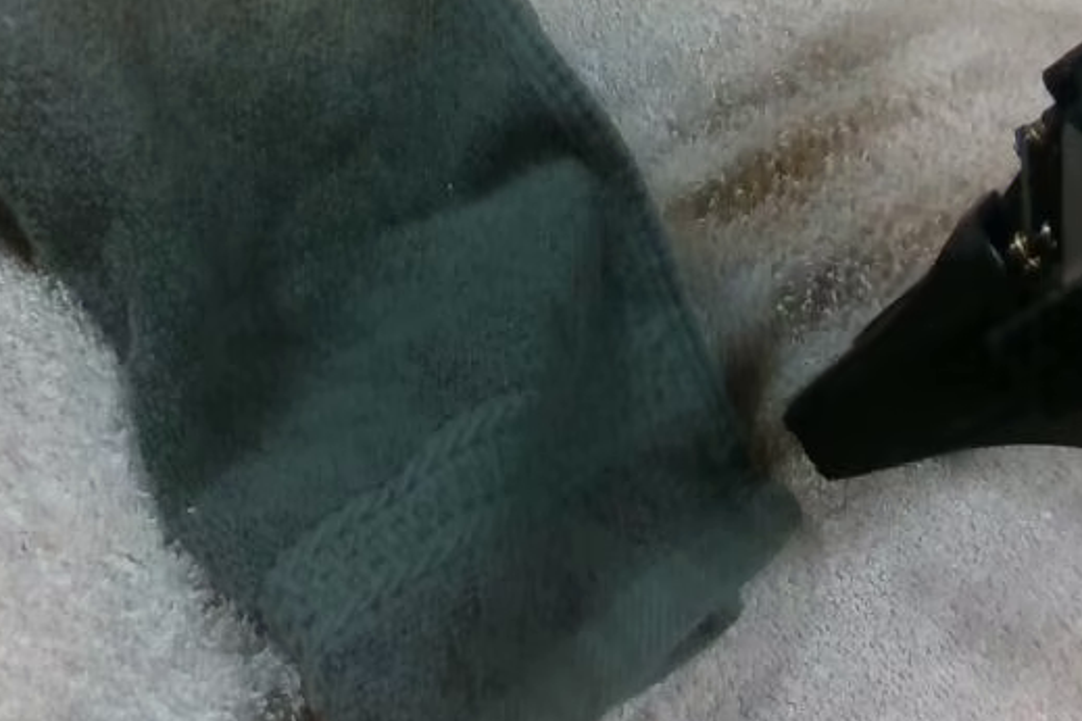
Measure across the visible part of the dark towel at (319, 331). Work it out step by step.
Physical size ≈ 13.7 cm
Edges: (139, 443), (622, 145)
Size in pixels = √((622 - 139)² + (443 - 145)²) = 568 px
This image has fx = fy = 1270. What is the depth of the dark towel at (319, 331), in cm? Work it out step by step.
Depth = focal length · physical size / size in pixels = 1270 · 13.7 / 568 = 30.6 cm
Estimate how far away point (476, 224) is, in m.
0.299
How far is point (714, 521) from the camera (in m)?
0.313
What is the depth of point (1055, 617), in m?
0.347
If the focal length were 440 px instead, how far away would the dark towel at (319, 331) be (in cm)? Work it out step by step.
Depth = focal length · physical size / size in pixels = 440 · 13.7 / 568 = 10.6 cm
